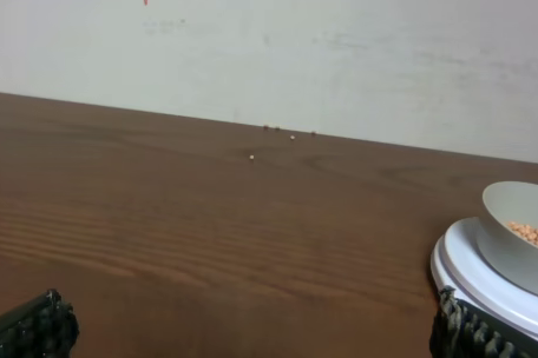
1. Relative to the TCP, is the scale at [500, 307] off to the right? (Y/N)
Y.
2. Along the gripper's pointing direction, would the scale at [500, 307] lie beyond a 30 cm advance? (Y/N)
N.
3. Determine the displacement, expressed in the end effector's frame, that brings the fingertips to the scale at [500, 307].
18.4 cm to the right, 13.7 cm down, 14.4 cm forward.
